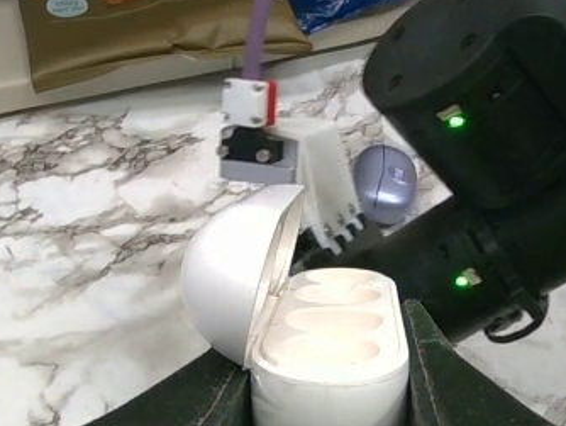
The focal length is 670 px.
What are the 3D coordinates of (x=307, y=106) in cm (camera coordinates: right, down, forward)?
(2.1, -8.4, 53.0)

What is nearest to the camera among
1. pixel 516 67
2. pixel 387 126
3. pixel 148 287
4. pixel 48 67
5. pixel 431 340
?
pixel 431 340

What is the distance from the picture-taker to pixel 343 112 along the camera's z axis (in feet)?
1.746

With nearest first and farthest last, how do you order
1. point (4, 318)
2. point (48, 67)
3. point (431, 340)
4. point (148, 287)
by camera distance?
point (431, 340) → point (4, 318) → point (148, 287) → point (48, 67)

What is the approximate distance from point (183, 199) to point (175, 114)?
0.265 feet

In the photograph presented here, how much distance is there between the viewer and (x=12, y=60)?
46.5 centimetres

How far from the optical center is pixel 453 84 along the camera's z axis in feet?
0.634

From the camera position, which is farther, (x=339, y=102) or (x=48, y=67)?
(x=339, y=102)

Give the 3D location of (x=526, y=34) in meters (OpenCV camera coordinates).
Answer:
(0.071, -0.052, 0.187)

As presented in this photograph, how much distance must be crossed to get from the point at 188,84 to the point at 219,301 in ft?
1.462

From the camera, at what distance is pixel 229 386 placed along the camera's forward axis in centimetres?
9.5

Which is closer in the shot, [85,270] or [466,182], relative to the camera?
[466,182]

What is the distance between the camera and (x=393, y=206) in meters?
0.446

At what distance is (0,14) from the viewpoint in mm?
493

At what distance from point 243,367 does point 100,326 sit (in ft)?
0.977

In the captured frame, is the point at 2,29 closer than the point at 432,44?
No

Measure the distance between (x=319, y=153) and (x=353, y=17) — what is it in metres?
0.313

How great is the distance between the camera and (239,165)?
0.935 feet

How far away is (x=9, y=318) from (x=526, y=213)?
28.1cm

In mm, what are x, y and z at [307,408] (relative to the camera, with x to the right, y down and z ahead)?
(3, 26, 90)

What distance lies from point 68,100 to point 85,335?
0.187 m

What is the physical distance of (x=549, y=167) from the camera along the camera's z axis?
21.4 cm

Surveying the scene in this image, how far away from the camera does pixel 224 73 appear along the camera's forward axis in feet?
1.764
